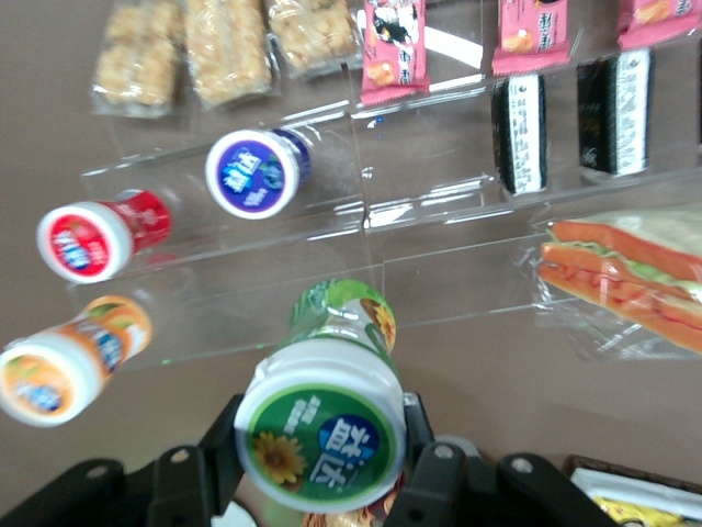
What is the 3D position of the lid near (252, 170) relative to the camera, given as x, y, z in centimeters with axes x right, y down, z forward?
[-6.4, -5.8, 26.0]

What is the camera-relative position of the sandwich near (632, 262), in centimeters, with the axes x right, y down, z forward?
[14.6, -0.1, 22.2]

